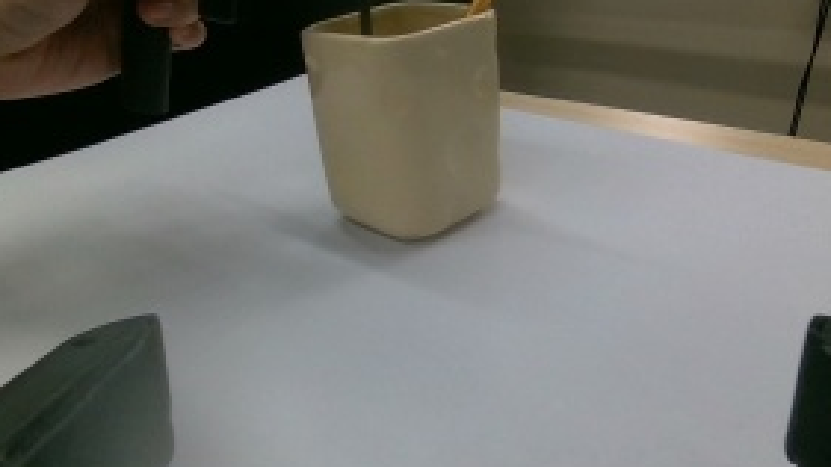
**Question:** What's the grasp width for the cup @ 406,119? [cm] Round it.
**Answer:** Around 10 cm.

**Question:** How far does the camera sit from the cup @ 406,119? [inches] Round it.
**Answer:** Around 12 in.

